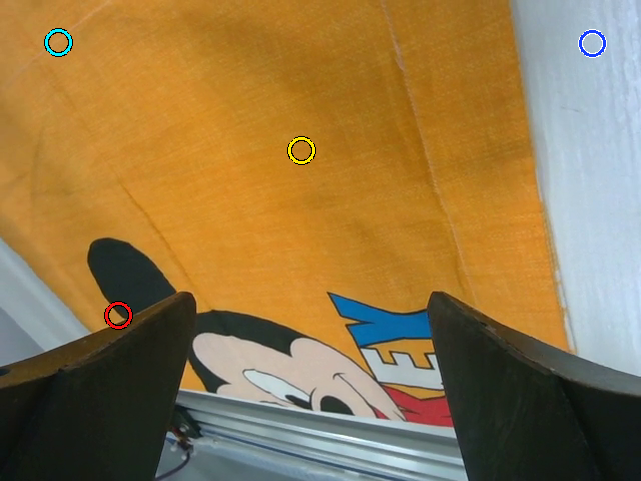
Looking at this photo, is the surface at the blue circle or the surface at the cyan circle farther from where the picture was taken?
the surface at the cyan circle
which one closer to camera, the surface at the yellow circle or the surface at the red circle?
the surface at the yellow circle
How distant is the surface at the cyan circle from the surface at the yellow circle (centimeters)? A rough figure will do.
about 18 cm
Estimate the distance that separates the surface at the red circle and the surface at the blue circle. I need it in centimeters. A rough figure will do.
about 49 cm
